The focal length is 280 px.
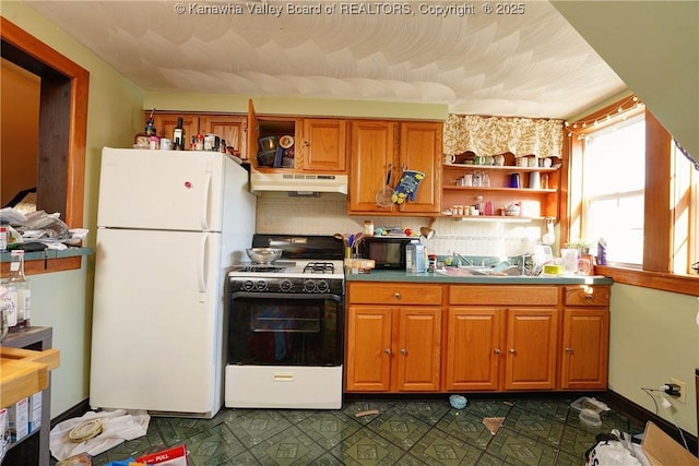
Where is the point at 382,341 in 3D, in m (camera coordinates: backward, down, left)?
(-2.04, 0.79, -0.24)

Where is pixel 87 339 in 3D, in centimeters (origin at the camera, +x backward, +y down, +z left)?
(-187, 71, 174)

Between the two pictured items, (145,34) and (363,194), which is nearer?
(145,34)

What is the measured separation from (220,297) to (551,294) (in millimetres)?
2386

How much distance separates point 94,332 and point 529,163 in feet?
12.1

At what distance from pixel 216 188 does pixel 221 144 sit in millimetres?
424

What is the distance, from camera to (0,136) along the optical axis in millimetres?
2119

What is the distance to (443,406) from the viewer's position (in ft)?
6.73

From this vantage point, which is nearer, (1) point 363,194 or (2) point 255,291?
(2) point 255,291

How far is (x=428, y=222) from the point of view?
2.75 metres

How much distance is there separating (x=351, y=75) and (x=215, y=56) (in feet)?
3.05

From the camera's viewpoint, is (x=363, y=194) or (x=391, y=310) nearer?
(x=391, y=310)

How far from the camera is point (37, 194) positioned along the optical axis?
1745mm

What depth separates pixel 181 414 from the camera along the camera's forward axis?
1.82m

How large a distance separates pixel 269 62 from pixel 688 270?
9.85 feet

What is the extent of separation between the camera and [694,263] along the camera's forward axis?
67.9 inches

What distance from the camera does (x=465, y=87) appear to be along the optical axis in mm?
2189

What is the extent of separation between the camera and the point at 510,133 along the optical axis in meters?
2.63

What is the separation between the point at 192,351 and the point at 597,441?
242 cm

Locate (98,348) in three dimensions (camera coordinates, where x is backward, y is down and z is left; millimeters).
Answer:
(-1781, 733, 1586)

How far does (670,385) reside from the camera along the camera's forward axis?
5.68 ft
